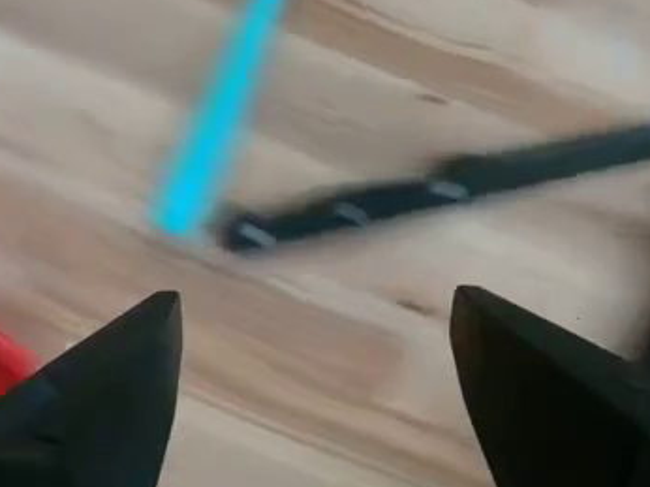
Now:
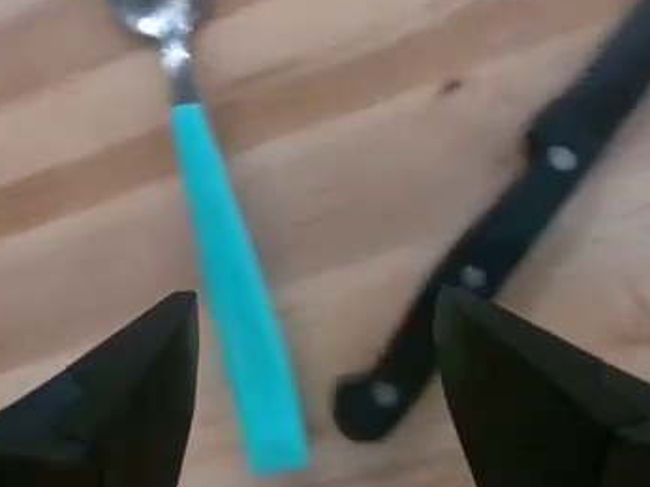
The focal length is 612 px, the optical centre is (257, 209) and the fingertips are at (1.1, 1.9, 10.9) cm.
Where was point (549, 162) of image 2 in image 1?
[433, 185]
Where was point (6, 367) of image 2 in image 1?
[26, 41]
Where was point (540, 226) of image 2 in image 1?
[406, 209]
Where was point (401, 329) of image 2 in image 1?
[295, 211]
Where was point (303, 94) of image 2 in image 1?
[348, 27]
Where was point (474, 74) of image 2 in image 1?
[453, 103]
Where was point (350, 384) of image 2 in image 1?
[246, 217]
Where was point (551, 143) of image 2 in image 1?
[454, 178]
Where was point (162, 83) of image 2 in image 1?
out of view
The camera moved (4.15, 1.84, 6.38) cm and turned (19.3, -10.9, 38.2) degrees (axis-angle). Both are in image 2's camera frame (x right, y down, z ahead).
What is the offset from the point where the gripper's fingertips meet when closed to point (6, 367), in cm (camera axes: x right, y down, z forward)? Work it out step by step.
In image 1: (26, 41)
Lens distortion: small
With the camera's turn undone = (26, 41) rotated by (-19.3, 10.9, -38.2) degrees = (159, 372)
Parallax in x = 159 - 6 = 153 px
Pixels from centre = 159 - 257 = -98 px
Depth = (focal length * move right - pixels from centre * move ahead) / parallax = (612 * 4.15 - (-98) * 6.38) / 153 = (2539.8 - (-625.24)) / 153 = 3165.04 / 153 = 20.7 cm
Right of the camera = (x - centre x) * depth / focal length = (6 - 257) * 20.7 / 612 = -8.5 cm
Down from the camera = (y - centre y) * depth / focal length = (367 - 209) * 20.7 / 612 = 5.3 cm
Offset = (right, down, depth) - fingertips = (-8.5, 5.3, 20.7) - (1.1, 1.9, 10.9) = (-9.6, 3.4, 9.8) cm
Is that point where the fingertips would close? no
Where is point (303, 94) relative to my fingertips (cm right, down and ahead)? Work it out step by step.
In image 1: (348, 27)
Lens distortion: small
With the camera's turn undone = (348, 27) rotated by (-19.3, 10.9, -38.2) degrees = (390, 168)
Parallax in x = 390 - 303 = 87 px
Pixels from centre = 390 - 257 = 133 px
Depth = (focal length * move right - pixels from centre * move ahead) / parallax = (612 * 4.15 - 133 * 6.38) / 87 = (2539.8 - 848.54) / 87 = 1691.26 / 87 = 19.4 cm
Right of the camera = (x - centre x) * depth / focal length = (303 - 257) * 19.4 / 612 = 1.5 cm
Down from the camera = (y - centre y) * depth / focal length = (94 - 209) * 19.4 / 612 = -3.6 cm
Offset = (right, down, depth) - fingertips = (1.5, -3.6, 19.4) - (1.1, 1.9, 10.9) = (0.4, -5.5, 8.5) cm
Is that point where the fingertips would close? no
